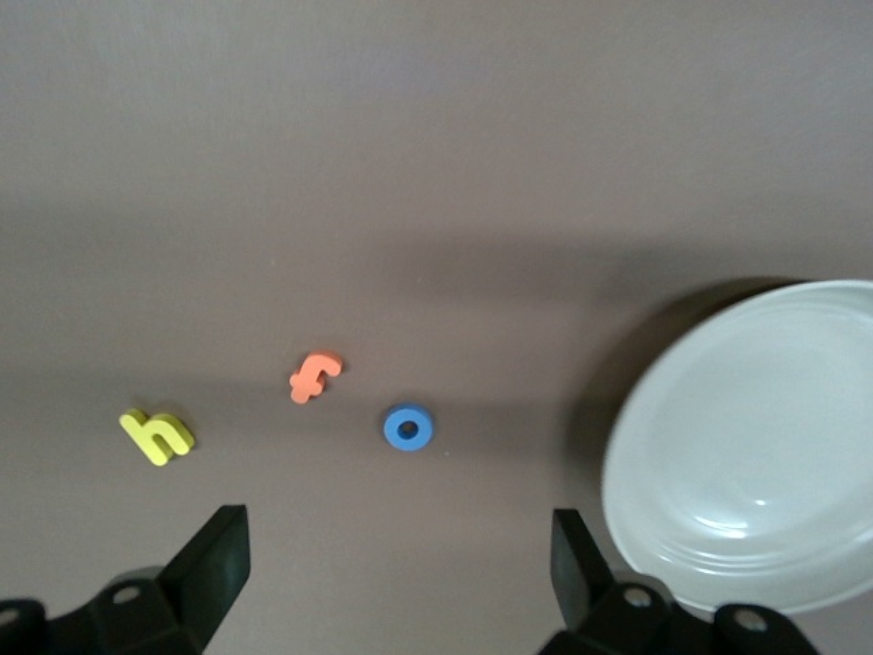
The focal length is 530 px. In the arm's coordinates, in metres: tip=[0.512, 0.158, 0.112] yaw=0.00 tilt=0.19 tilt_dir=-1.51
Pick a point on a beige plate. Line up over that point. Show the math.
Beige plate: pixel (763, 450)
Going straight down, the gripper lands at: (413, 377)
Offset right in the picture ≈ 0.191 m
Offset up in the picture ≈ -0.046 m
Picture right, in the arm's axes = (cos(yaw), sin(yaw)) = (cos(0.00), sin(0.00)) = (1.000, 0.000)
Picture up, in the arm's axes = (-sin(yaw), cos(yaw)) = (0.000, 1.000)
Move = offset right × picture right + offset up × picture up = 0.191 × (1.000, 0.000) + (-0.046) × (0.000, 1.000) = (0.191, -0.046) m
Goal = tip + move = (0.512, 0.158) + (0.191, -0.046) = (0.703, 0.112) m
Length of the move = √(0.191² + (-0.046)²) = 0.196 m
Lined up already (within 0.02 m)? 0.196 ≥ 0.02, so no
